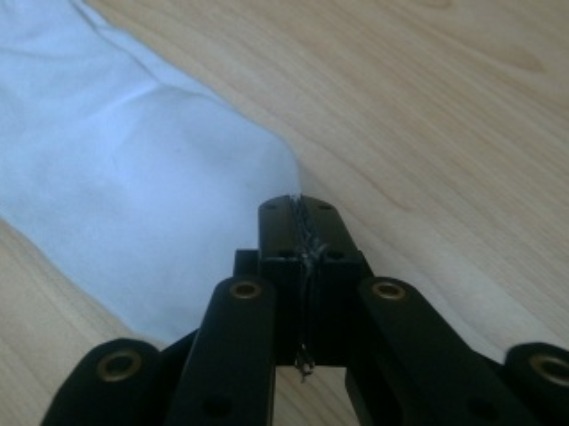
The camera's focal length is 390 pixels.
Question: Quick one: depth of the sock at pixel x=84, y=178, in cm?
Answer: 14.5cm.

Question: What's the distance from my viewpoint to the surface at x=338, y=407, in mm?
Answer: 134mm.

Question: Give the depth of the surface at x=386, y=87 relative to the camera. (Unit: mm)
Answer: 171mm.

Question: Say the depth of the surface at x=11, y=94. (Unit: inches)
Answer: 5.8in.

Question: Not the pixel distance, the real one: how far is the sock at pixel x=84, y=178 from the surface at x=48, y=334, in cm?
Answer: 5.9cm.

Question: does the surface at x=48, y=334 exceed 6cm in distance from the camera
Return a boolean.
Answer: True

